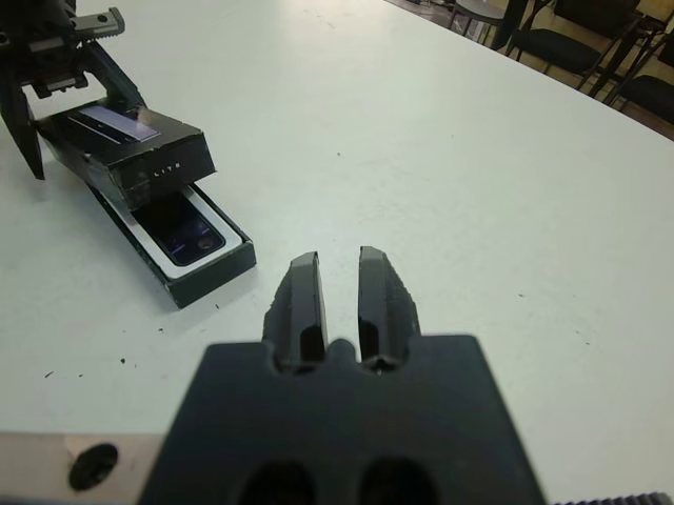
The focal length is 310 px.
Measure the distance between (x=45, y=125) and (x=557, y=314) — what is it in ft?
1.18

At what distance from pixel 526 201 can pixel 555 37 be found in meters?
2.62

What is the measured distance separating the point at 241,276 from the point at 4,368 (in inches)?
4.66

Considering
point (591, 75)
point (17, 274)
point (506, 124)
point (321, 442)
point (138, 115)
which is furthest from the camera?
point (591, 75)

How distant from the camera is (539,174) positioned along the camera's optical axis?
1.004 ft

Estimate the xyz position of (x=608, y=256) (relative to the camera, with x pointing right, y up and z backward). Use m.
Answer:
(0.207, 0.011, -0.247)

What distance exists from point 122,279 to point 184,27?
41.9 cm

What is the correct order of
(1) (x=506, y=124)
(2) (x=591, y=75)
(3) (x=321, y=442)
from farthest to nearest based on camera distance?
(2) (x=591, y=75)
(1) (x=506, y=124)
(3) (x=321, y=442)

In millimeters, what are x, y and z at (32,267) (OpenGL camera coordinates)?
(-182, 1, -176)

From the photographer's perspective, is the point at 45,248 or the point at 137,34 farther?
the point at 137,34

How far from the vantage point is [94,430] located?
0.13 metres

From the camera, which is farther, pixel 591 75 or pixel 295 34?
pixel 591 75

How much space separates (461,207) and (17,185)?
0.33 meters

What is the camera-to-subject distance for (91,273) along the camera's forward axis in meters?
0.18

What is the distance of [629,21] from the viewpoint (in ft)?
6.07

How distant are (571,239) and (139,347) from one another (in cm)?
30.9

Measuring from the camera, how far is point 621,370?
0.19 metres

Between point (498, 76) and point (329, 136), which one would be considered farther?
point (498, 76)

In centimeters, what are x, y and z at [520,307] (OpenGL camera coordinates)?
(11.3, -2.5, -20.5)

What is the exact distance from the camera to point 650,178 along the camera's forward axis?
332 mm

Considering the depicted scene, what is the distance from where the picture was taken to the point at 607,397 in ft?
0.57

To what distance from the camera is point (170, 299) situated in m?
0.18

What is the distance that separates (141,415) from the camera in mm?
140
